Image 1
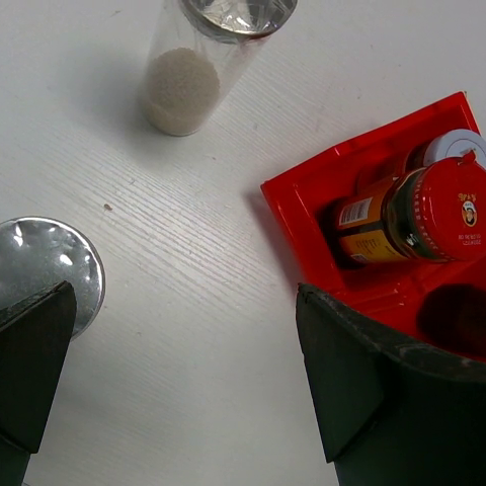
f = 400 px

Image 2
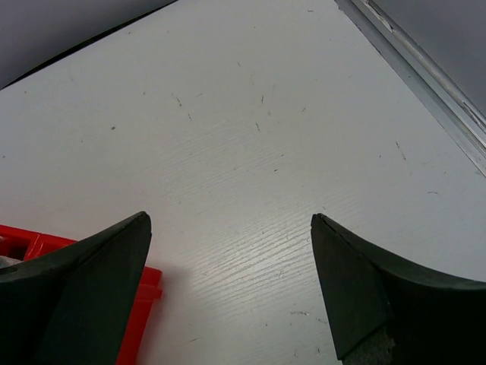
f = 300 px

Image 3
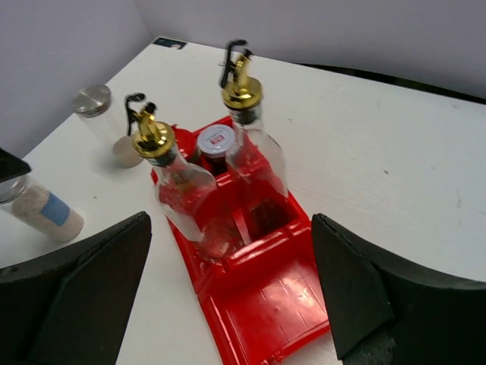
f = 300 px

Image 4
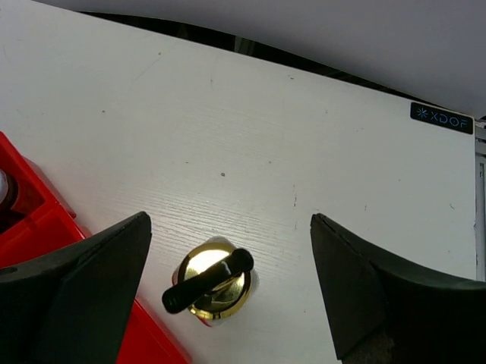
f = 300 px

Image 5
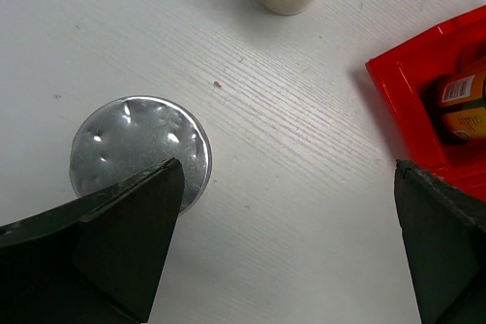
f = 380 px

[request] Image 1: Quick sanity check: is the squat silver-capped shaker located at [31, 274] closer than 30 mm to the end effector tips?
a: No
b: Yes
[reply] a
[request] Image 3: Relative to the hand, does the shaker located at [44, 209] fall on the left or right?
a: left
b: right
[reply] a
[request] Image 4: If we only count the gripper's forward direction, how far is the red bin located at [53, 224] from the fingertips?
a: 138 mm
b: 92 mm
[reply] b
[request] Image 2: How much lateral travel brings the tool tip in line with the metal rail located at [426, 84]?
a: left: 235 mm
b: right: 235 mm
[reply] b
